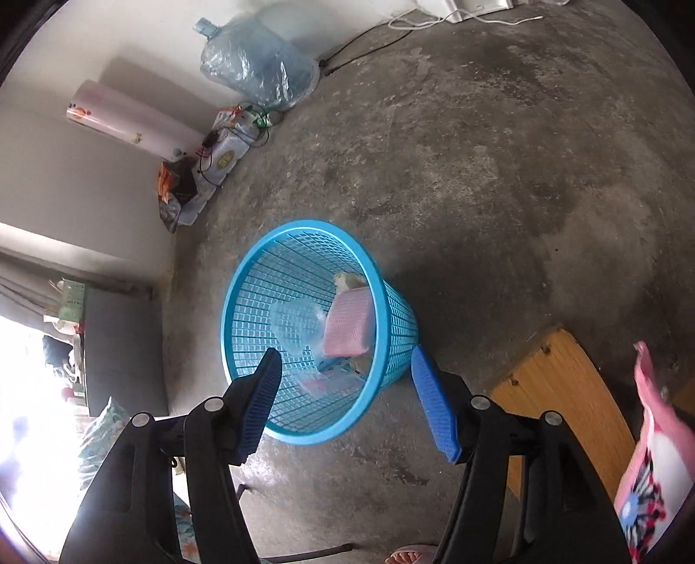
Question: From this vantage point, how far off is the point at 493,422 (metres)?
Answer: About 0.065 metres from the camera.

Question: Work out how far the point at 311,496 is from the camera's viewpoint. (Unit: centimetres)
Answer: Maybe 46.6 centimetres.

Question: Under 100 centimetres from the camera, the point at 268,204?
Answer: Yes

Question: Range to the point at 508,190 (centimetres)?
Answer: I'd estimate 36.2 centimetres.

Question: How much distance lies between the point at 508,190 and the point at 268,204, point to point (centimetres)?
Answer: Estimated: 60.2 centimetres.

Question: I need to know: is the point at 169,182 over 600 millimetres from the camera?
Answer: Yes

